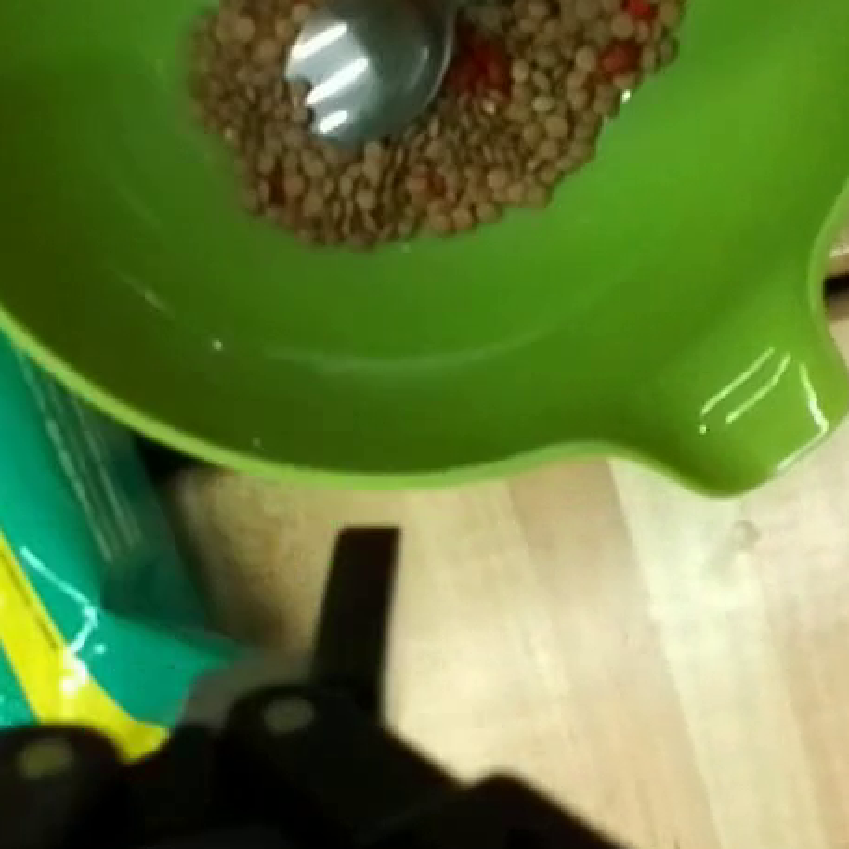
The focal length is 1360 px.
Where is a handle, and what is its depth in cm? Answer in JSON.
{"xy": [749, 396], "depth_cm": 24.1}
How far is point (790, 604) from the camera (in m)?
0.333
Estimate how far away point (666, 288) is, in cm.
27.2
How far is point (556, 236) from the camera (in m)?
0.298
